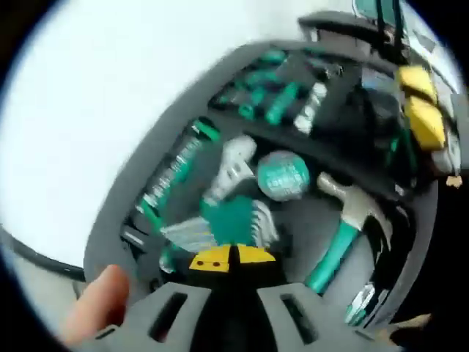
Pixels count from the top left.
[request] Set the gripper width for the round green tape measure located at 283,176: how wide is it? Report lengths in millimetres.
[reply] 57
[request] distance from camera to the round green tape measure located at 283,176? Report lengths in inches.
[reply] 6.1
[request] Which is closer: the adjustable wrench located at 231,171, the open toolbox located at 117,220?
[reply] adjustable wrench
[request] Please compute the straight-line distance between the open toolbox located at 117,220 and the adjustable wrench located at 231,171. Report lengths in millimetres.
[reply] 305
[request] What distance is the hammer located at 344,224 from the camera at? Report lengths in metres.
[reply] 0.114
